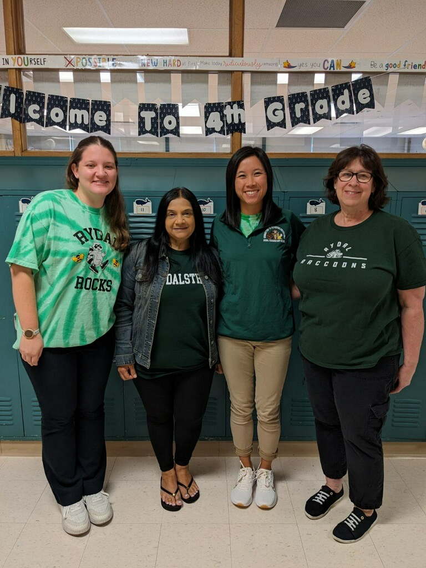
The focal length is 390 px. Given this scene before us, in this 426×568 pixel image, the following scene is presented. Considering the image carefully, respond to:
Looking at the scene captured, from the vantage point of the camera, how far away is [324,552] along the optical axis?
1.67m

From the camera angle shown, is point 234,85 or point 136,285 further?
point 234,85

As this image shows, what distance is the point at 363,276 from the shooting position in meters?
1.50

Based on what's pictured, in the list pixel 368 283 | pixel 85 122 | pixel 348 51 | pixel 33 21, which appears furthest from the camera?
pixel 348 51

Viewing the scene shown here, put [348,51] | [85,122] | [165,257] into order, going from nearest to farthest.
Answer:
[165,257]
[85,122]
[348,51]

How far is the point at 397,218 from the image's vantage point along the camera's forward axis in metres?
1.54

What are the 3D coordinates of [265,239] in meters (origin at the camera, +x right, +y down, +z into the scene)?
(0.24, -0.20, 1.76)

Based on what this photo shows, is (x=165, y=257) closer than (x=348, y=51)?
Yes

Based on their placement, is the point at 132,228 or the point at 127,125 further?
the point at 127,125

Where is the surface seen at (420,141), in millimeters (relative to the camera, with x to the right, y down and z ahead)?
(1224, -841, 2285)

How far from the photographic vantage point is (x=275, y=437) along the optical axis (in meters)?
1.96

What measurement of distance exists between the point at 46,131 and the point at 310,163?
158cm

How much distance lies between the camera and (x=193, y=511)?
190cm

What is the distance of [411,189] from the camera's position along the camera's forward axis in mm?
2049

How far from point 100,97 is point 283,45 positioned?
10.1 ft

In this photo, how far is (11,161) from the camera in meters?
2.08

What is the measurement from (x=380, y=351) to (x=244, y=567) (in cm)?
104

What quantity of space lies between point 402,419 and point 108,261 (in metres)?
1.89

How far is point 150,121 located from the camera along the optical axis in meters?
2.21

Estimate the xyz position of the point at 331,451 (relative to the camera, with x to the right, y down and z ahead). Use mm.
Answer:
(569, 802, 1849)

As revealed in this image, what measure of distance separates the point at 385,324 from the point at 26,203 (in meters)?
1.83

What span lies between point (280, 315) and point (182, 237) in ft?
1.89

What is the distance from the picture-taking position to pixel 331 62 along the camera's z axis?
2248mm
